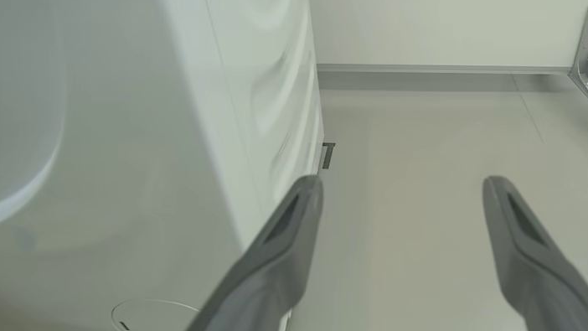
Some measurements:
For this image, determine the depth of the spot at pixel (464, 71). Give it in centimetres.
Close to 76.1 centimetres.

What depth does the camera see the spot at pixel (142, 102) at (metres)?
0.244 metres or so.

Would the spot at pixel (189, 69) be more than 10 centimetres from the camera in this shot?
Yep.

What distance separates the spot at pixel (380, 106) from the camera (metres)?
That's 0.815 metres.

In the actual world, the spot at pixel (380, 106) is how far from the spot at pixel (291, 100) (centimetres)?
I get 40.0 centimetres.

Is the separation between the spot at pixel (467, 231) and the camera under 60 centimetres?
Yep.

